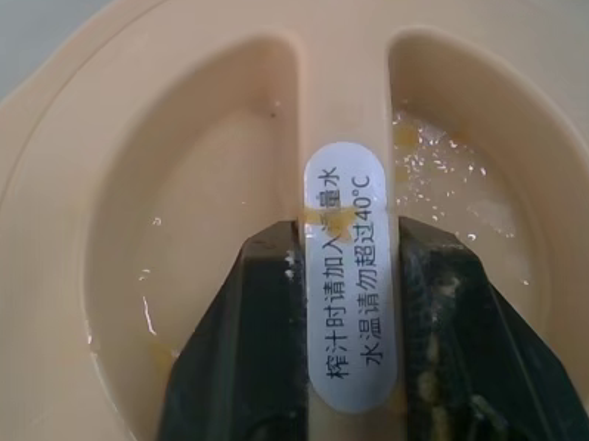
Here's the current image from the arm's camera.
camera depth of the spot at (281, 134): 11 cm
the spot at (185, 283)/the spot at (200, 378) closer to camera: The spot at (200, 378)
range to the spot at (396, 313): 8 cm
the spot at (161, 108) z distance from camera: 11 cm
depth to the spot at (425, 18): 11 cm
